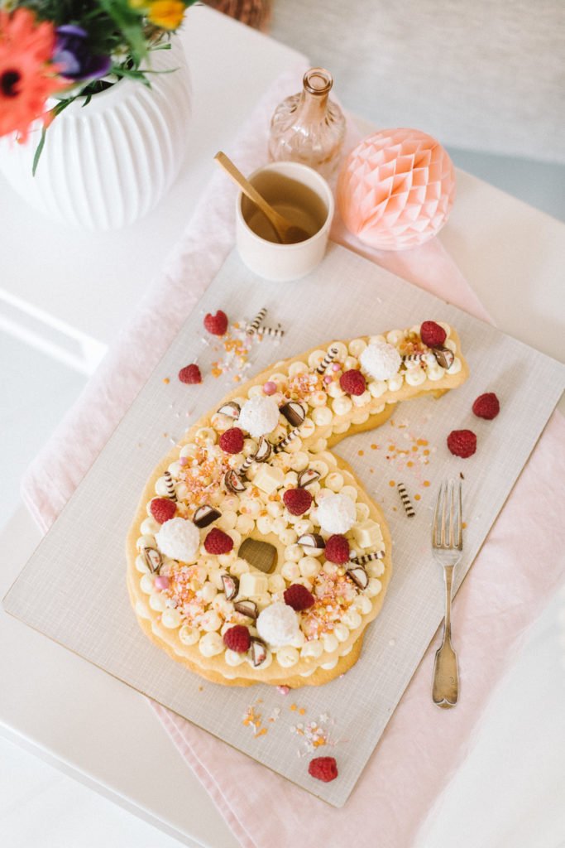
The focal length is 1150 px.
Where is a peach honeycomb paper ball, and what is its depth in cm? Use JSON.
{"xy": [396, 189], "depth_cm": 86.6}
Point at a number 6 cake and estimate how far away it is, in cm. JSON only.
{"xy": [280, 514], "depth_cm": 85.4}
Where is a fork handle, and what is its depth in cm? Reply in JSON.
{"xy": [446, 656], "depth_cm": 85.4}
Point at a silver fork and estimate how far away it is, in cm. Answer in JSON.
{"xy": [449, 561], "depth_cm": 86.6}
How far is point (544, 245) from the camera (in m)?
0.960
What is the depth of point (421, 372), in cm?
87.7
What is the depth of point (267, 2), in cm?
115.2
